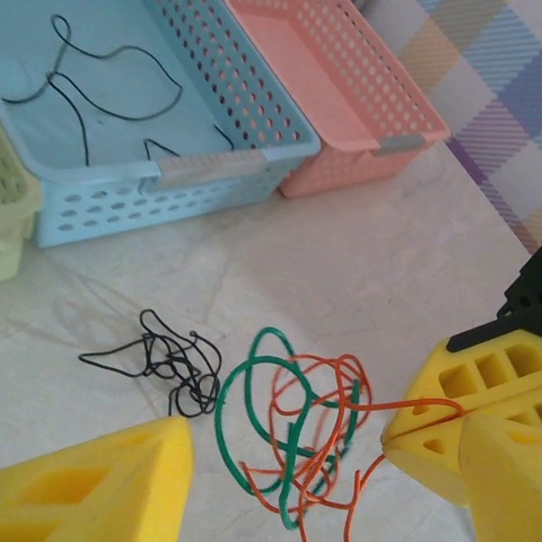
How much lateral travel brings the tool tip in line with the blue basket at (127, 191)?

left: 119 millimetres

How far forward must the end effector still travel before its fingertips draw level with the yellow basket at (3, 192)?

166 millimetres

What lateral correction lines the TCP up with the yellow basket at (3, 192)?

left: 173 millimetres

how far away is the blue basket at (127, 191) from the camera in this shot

268 millimetres

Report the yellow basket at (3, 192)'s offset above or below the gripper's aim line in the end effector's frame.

up: 7 millimetres

